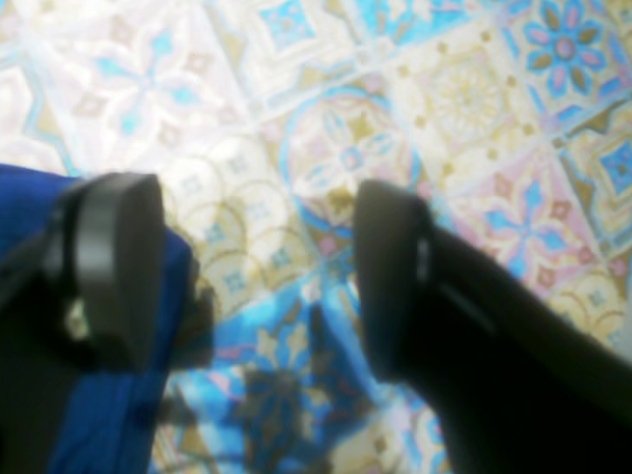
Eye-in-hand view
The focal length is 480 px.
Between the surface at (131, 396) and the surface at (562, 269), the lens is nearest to the surface at (131, 396).
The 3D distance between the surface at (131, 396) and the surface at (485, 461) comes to 19 cm.
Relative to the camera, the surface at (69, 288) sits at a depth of 8 cm.
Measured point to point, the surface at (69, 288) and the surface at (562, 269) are 32 cm apart.
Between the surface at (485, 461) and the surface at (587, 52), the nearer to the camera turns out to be the surface at (485, 461).
